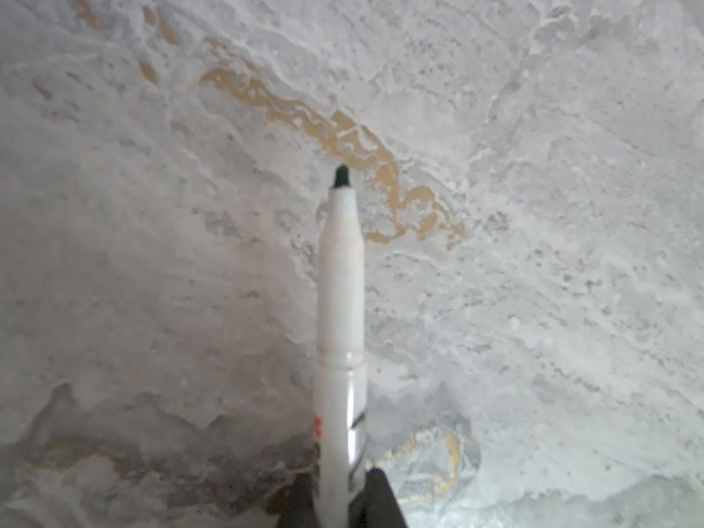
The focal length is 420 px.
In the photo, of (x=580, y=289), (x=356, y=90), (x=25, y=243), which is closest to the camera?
(x=25, y=243)

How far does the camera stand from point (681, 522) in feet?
0.462

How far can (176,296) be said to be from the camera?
3.48 inches

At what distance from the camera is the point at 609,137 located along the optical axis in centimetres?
12.6

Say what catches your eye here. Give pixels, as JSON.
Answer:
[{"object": "bare pen", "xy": [340, 291]}]

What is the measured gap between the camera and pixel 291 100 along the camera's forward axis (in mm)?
95

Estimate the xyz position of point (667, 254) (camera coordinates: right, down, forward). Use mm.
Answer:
(99, -3, 135)

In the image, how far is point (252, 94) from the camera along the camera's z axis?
0.092m

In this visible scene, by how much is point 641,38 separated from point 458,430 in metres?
0.122

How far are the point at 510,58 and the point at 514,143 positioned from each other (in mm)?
21

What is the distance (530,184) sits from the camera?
0.385ft

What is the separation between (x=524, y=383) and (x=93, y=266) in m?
0.111

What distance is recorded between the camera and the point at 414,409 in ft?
0.353

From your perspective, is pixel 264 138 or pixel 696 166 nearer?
pixel 264 138

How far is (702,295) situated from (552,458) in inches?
2.91

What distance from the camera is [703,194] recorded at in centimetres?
14.0

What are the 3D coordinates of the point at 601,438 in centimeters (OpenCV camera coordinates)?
(7.4, 4.9, 12.8)

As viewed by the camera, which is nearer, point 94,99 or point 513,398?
point 94,99
